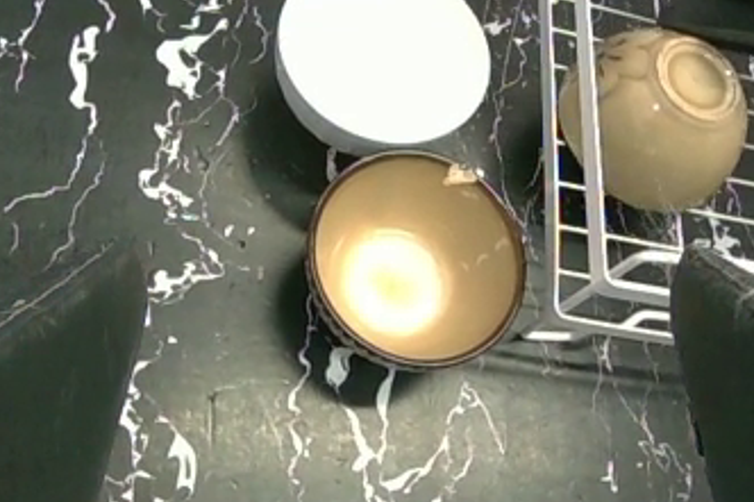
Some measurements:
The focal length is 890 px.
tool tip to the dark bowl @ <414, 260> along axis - 18.2 centimetres.
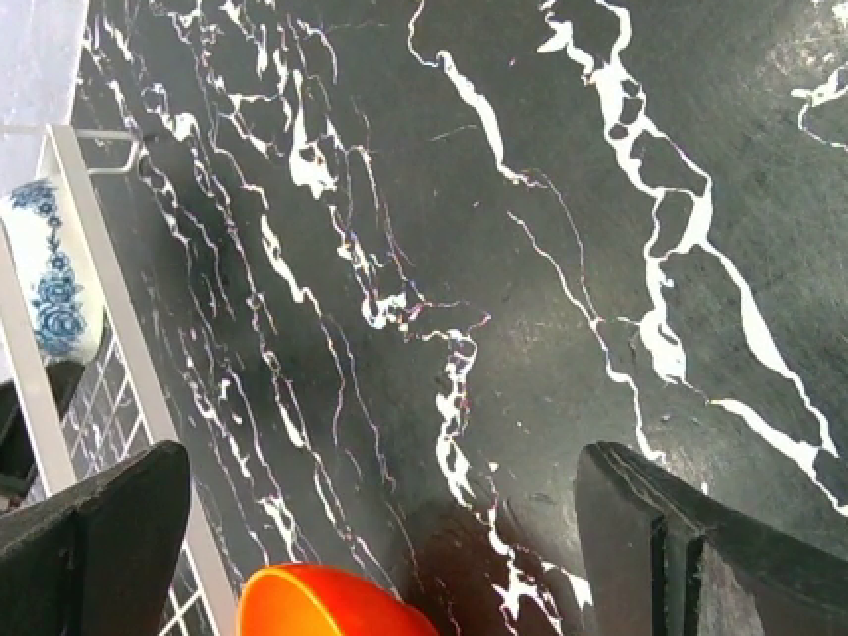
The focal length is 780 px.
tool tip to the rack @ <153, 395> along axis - 16.5 centimetres.
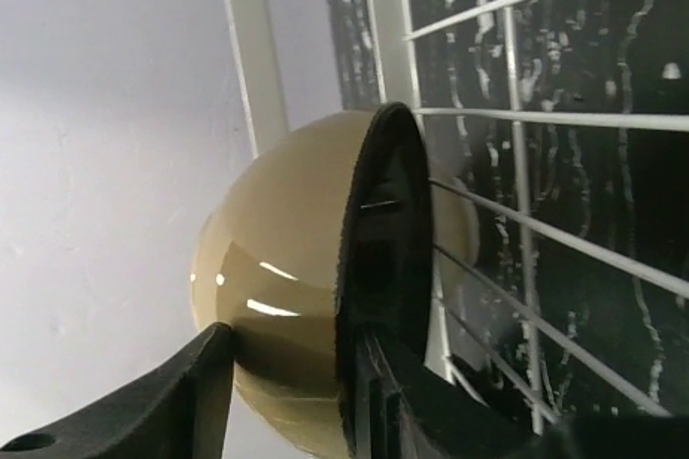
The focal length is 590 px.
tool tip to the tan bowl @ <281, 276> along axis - 0.6 centimetres.
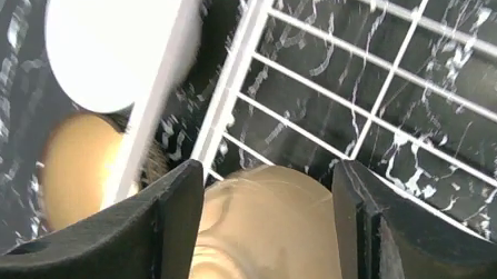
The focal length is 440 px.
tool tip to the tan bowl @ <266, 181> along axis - 3.5 centimetres.
